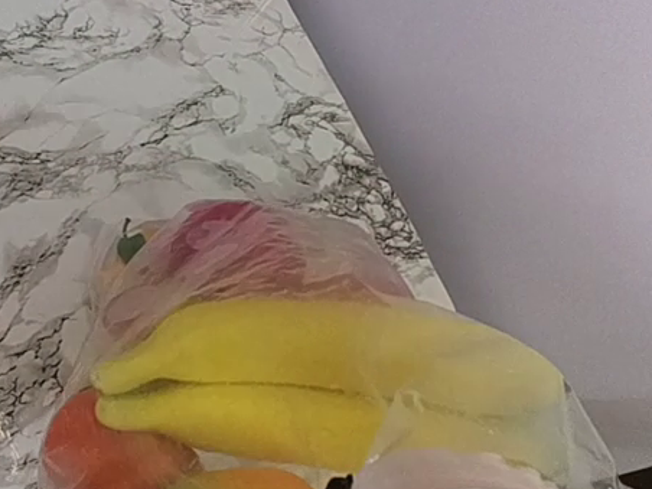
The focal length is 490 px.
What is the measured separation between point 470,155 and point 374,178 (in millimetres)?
118

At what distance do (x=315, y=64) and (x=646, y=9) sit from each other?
398 mm

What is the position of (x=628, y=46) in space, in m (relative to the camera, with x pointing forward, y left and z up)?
(0.398, -0.302, 0.200)

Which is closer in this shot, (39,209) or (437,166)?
(39,209)

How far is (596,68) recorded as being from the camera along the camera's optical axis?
0.427 m

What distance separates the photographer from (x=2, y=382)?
0.258 m

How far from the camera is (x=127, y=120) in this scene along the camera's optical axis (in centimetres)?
39.2

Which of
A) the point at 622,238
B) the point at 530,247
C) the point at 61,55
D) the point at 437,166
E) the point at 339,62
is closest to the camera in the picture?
the point at 61,55

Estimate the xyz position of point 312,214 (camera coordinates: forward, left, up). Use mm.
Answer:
(485, 14, 30)

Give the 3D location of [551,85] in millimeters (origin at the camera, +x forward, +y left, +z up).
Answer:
(465, -241, 171)

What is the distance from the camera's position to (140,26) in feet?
1.434

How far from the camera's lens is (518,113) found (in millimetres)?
498

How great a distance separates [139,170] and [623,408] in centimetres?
59.2

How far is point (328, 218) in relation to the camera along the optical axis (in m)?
0.498

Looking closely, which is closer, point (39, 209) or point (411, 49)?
point (39, 209)

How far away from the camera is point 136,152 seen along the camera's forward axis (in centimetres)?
38.7

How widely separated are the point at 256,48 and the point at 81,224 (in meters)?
0.307

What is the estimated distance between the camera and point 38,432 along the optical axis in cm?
26.0

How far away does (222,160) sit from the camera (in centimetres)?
44.2

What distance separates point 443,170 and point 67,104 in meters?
0.424

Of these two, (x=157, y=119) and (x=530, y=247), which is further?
(x=530, y=247)

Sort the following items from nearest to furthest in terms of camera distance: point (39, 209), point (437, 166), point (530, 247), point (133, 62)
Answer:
point (39, 209) < point (133, 62) < point (530, 247) < point (437, 166)

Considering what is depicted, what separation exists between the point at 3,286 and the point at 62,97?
6.67 inches
